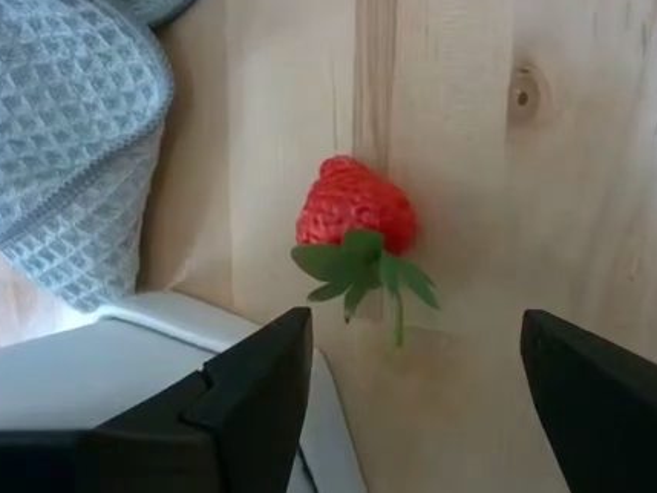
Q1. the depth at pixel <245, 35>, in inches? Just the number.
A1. 7

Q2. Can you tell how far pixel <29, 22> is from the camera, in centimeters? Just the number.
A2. 16

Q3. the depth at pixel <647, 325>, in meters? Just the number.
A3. 0.13

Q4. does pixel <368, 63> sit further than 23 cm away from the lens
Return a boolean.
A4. false

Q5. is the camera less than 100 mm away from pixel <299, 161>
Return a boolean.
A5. false

